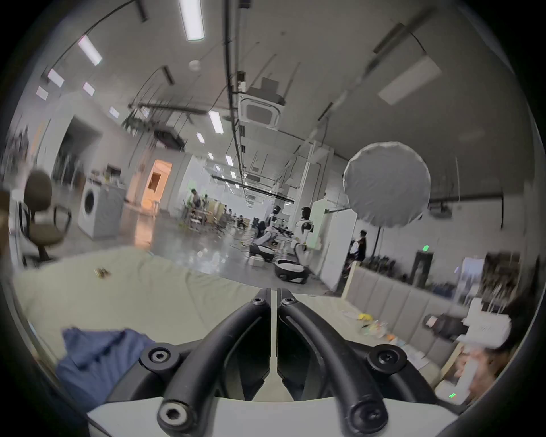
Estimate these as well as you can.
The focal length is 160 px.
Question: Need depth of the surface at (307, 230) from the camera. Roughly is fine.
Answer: around 465 centimeters

